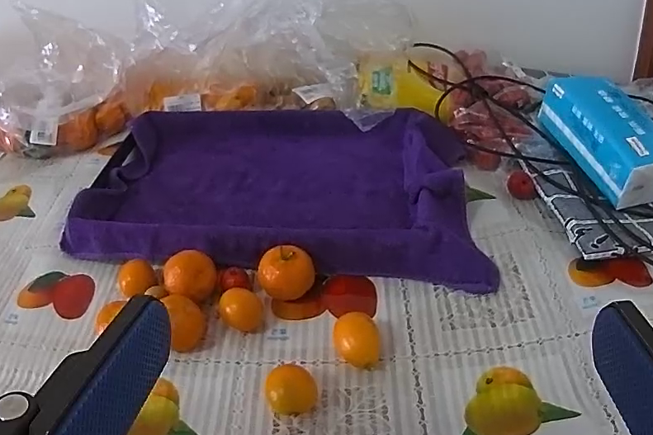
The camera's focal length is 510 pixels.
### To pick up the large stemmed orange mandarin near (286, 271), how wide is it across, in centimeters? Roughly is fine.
4 cm

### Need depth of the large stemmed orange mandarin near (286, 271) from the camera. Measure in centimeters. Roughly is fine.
37 cm

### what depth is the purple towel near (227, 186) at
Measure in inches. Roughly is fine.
20 in

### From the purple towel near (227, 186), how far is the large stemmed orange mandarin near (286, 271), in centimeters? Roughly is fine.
17 cm

